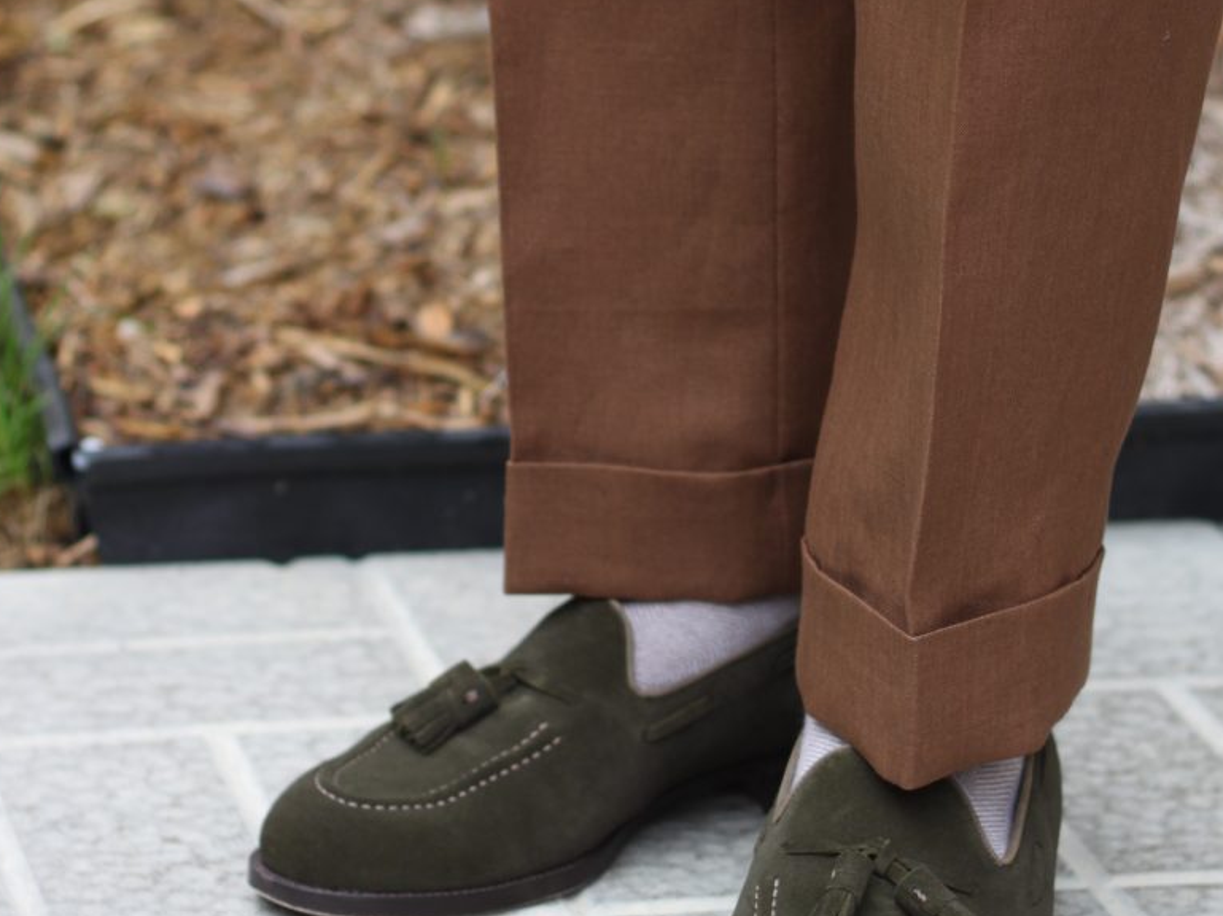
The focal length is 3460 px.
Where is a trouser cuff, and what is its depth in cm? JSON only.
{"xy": [654, 531], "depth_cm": 143.5}
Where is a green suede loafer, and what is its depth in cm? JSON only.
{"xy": [522, 776], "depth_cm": 141.4}
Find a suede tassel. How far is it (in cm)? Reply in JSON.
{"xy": [444, 708], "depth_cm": 142.5}
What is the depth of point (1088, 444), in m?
1.297
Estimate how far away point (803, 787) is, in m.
1.362
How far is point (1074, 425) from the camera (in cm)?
128.7
